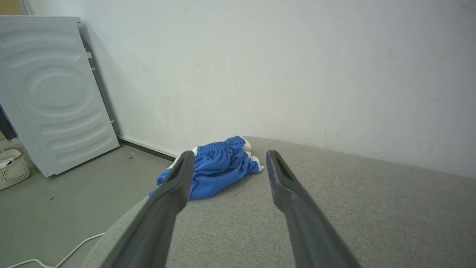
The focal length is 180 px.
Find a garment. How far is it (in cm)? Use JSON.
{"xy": [219, 169], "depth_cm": 34.2}
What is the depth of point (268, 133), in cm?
72.4
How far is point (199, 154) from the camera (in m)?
0.373
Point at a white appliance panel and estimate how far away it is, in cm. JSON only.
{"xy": [52, 93], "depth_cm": 105.3}
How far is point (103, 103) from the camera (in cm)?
129.5
